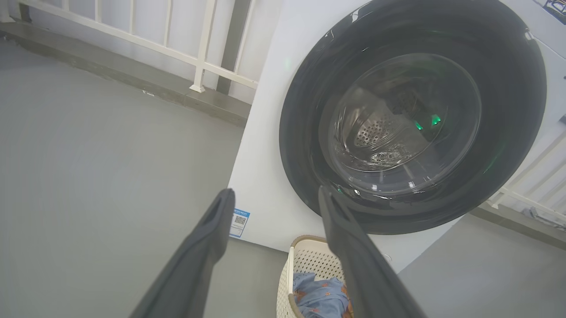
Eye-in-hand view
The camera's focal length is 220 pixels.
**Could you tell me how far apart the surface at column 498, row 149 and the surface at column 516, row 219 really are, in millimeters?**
1706 millimeters

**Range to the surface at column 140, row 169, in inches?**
27.7 inches

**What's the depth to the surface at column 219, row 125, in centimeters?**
113.2 centimeters

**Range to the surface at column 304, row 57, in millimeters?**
359 millimeters

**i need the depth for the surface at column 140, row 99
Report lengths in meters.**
1.060 meters

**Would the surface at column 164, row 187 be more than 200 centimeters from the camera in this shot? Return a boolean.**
false

